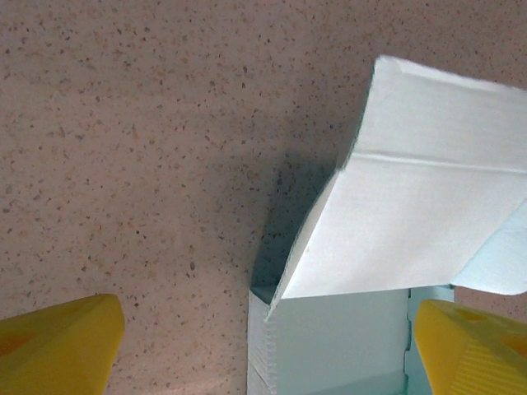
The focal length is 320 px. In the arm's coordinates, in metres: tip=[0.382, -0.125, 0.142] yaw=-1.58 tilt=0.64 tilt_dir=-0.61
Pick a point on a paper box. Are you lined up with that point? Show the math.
Paper box: at (420, 207)
Where the gripper would land, going straight down: (193, 256)
Offset right in the picture ≈ 0.104 m
Offset up in the picture ≈ 0.032 m
Picture right, in the arm's axes = (cos(yaw), sin(yaw)) = (cos(-1.58), sin(-1.58)) = (-0.009, -1.000)
Picture up, in the arm's axes = (-sin(yaw), cos(yaw)) = (1.000, -0.009)
Move = offset right · picture right + offset up · picture up = 0.104 · (-0.009, -1.000) + 0.032 · (1.000, -0.009) = (0.031, -0.104) m
New position = tip + move = (0.382, -0.125) + (0.031, -0.104) = (0.413, -0.229) m
Distance to move = √(0.031² + (-0.104)²) = 0.109 m
Lined up (within 0.02 m)? 0.109 ≥ 0.02, so no
